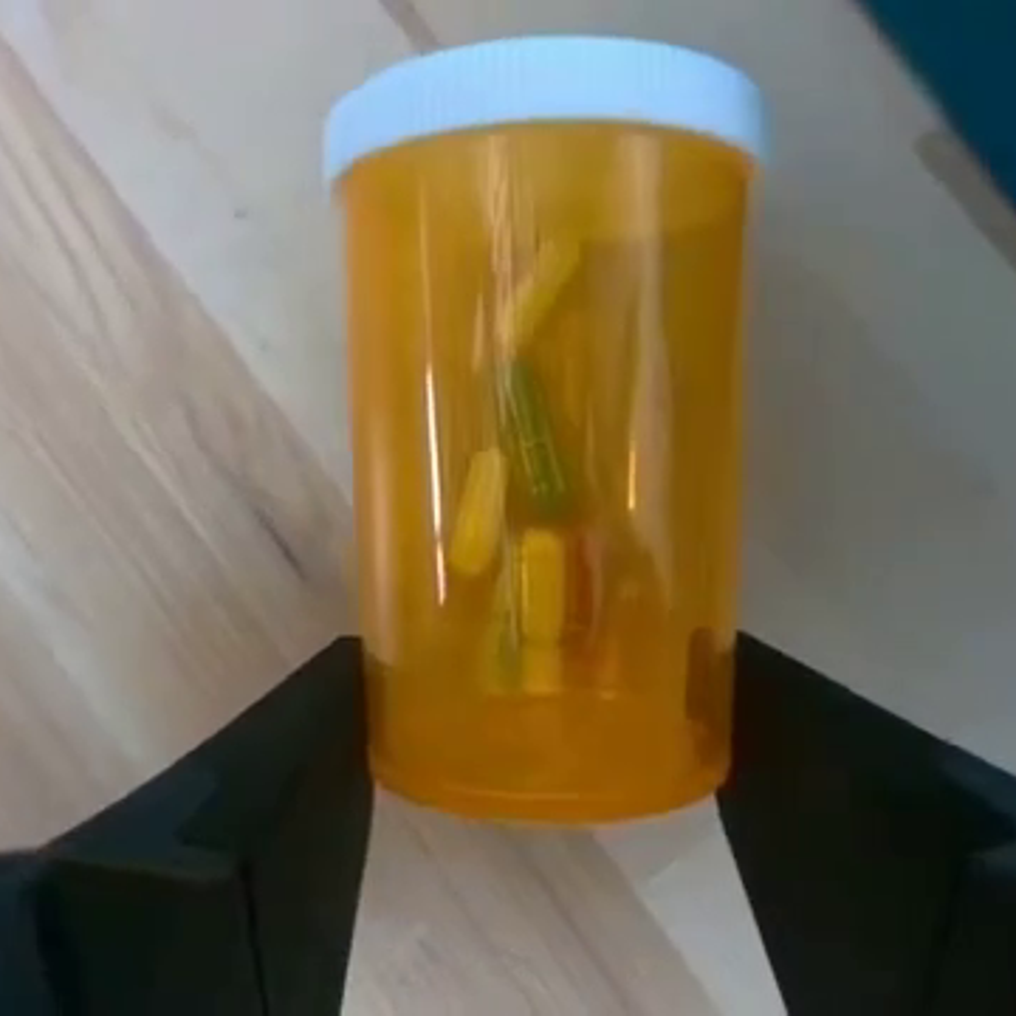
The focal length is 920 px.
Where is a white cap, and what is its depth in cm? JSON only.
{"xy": [534, 80], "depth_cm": 7.8}
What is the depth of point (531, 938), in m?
0.120
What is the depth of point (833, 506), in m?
0.120
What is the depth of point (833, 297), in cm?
12.0
